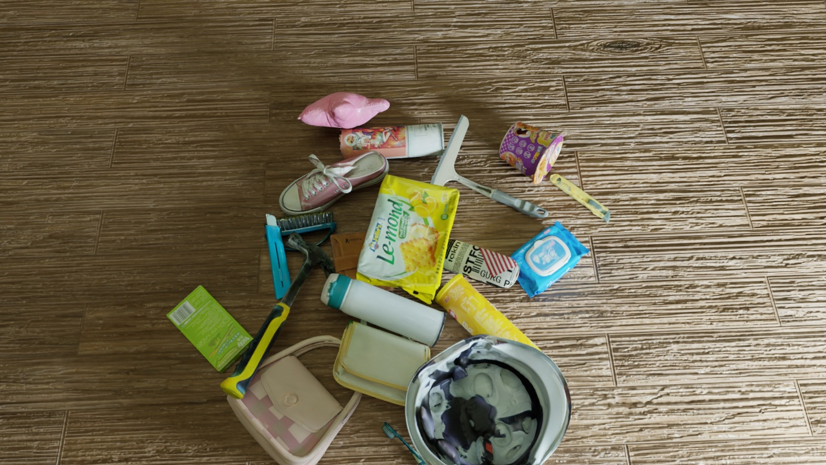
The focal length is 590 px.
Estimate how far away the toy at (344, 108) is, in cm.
123.4
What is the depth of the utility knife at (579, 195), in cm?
123.1
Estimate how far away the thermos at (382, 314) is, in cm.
107.2
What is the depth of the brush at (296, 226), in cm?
118.0
